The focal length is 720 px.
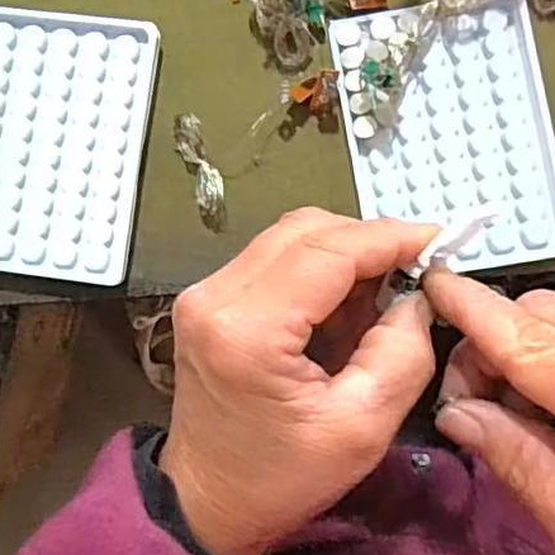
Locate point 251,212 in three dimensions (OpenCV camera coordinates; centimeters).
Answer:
(-1.3, -3.3, 35.3)

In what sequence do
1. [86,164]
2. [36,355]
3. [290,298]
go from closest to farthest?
[290,298]
[86,164]
[36,355]

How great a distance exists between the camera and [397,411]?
9.61 inches

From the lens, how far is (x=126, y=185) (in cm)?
34.4

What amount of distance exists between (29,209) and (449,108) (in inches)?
8.27

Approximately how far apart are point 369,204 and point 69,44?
16.7 centimetres

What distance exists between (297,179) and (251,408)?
0.159m

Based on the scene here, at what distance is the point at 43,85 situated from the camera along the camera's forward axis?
0.342 meters

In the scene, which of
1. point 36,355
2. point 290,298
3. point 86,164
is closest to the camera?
point 290,298

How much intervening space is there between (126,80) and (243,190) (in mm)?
79

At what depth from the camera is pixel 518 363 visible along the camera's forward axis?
23.4 centimetres

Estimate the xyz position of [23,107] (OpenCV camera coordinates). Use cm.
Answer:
(-12.5, -8.4, 34.1)

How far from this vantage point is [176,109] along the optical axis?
351mm

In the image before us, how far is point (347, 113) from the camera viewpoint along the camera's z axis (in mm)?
346

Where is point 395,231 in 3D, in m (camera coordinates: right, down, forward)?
(0.040, -0.017, 0.252)

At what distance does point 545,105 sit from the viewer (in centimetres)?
34.8

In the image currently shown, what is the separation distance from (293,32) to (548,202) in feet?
0.478

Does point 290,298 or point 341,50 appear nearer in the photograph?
point 290,298

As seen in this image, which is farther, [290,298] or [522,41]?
[522,41]

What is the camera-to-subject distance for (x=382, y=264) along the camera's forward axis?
0.807 feet

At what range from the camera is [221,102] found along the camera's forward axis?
0.354 metres

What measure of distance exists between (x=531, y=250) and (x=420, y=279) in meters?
0.113

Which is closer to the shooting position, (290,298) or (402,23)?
(290,298)
